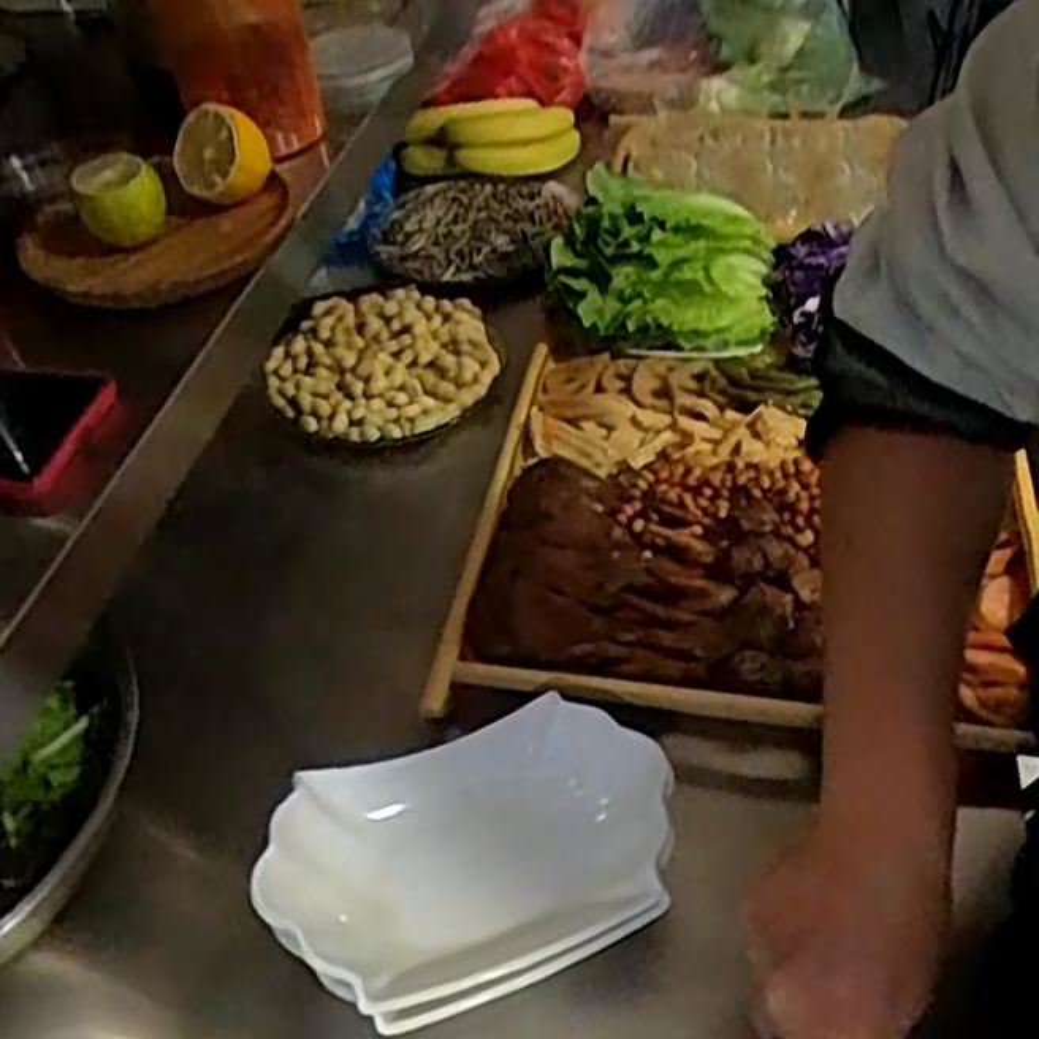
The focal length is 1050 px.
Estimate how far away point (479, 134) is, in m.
1.03
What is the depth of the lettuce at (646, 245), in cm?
80.6
